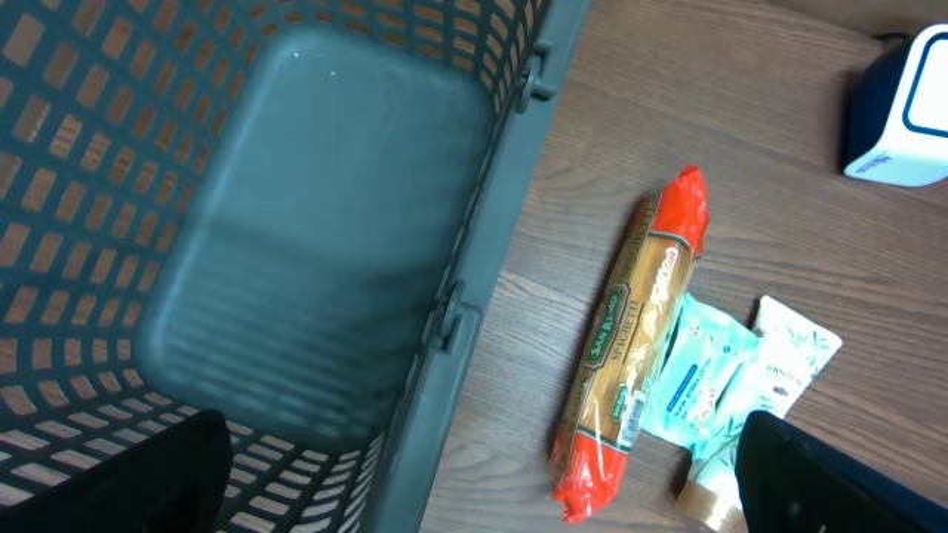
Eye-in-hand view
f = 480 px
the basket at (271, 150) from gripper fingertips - 419 mm.
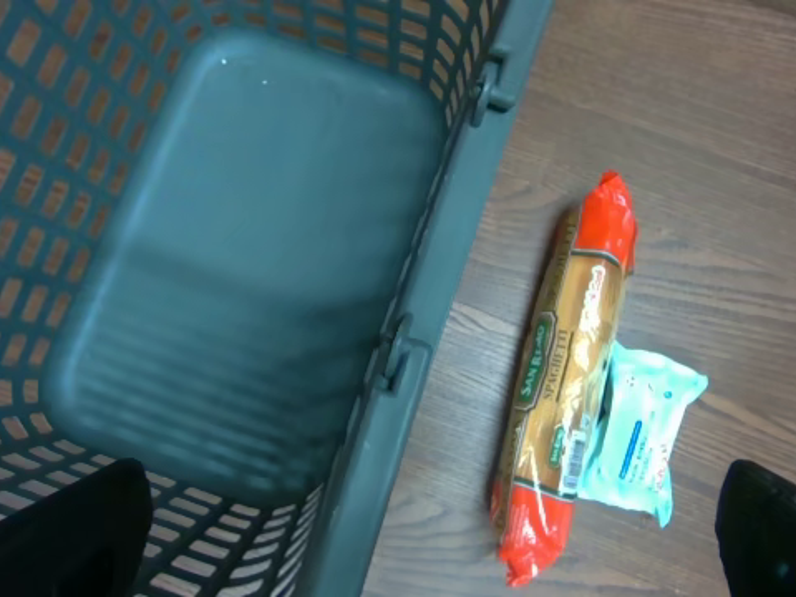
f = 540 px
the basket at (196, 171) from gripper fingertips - 418 mm.
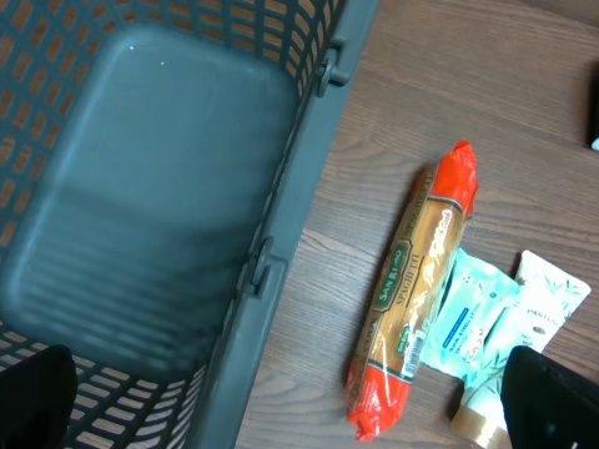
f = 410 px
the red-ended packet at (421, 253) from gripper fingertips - 344 mm.
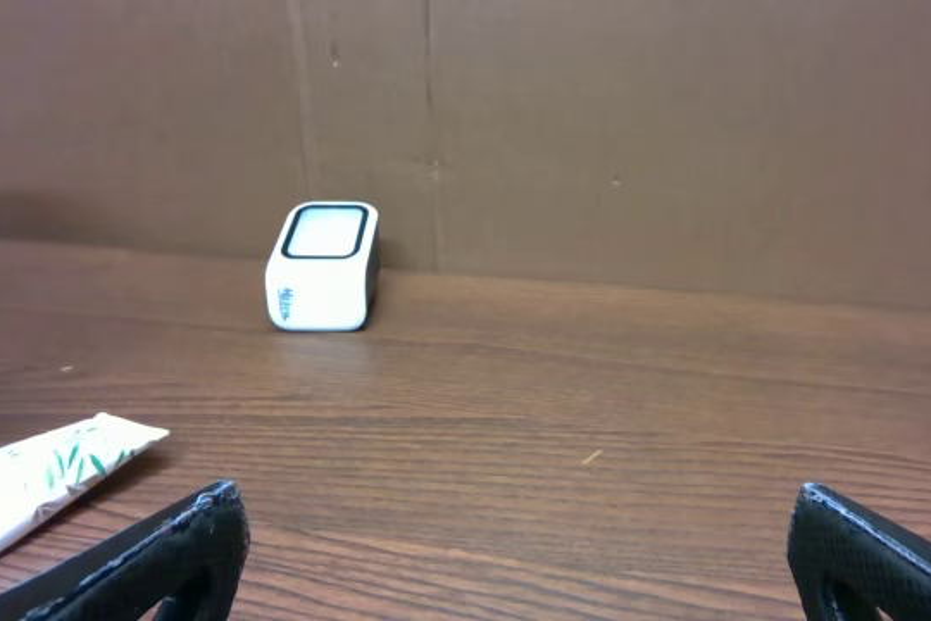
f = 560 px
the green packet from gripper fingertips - 340 mm.
